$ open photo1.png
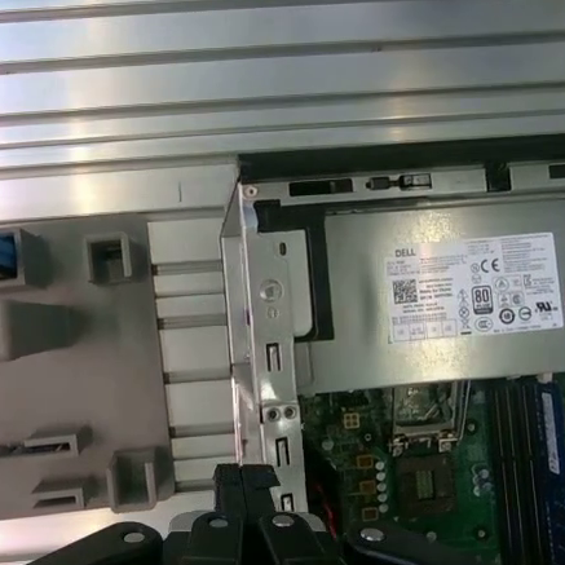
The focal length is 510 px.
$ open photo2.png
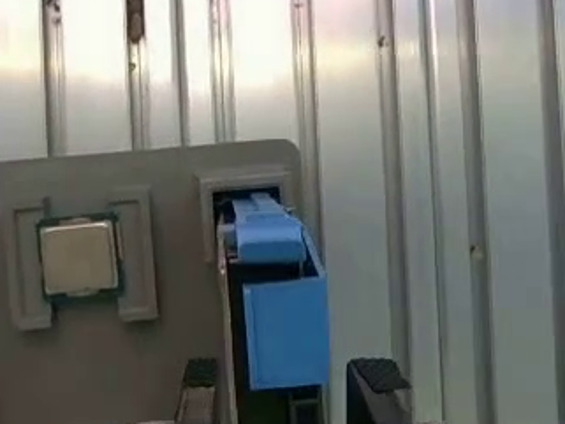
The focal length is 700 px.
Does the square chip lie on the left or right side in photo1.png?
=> right
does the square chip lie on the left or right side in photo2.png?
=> left
